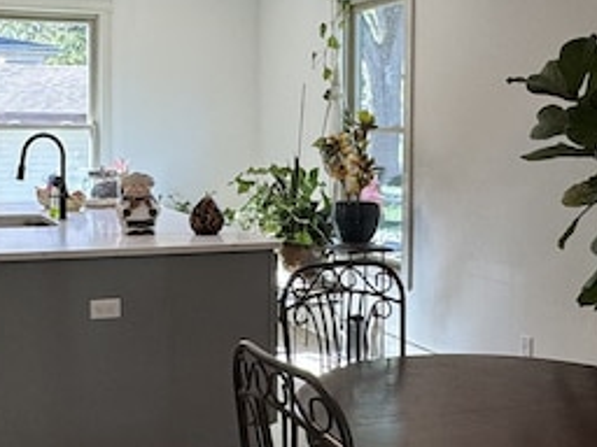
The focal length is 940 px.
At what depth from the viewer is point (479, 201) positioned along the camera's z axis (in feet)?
14.9

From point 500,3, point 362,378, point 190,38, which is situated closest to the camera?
point 362,378

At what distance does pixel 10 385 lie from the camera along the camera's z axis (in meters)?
3.59

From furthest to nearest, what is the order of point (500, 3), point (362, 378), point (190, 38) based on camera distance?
1. point (190, 38)
2. point (500, 3)
3. point (362, 378)

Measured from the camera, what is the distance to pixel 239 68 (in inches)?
282

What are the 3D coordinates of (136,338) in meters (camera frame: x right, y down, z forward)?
(-0.65, 0.46, 3.78)

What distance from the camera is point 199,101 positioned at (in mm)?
7083

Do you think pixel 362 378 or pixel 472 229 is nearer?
pixel 362 378

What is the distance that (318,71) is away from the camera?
244 inches

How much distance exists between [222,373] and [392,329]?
6.32ft

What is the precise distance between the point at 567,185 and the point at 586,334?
0.62 m

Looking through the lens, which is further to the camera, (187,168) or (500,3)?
(187,168)

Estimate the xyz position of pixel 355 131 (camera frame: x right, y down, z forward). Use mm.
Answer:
(320, -523, 5278)

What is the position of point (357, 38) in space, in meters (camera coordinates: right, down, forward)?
(0.37, -1.16, 5.82)

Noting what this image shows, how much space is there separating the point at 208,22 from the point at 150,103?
770 millimetres

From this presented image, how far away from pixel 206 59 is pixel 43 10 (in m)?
1.26

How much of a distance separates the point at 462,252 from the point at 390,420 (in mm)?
2691

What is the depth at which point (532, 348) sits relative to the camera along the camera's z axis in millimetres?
4220

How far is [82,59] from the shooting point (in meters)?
6.80

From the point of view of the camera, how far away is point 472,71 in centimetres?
458

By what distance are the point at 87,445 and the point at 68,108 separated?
358 centimetres

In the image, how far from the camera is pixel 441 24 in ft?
15.8

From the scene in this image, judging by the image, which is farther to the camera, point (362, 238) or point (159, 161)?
point (159, 161)
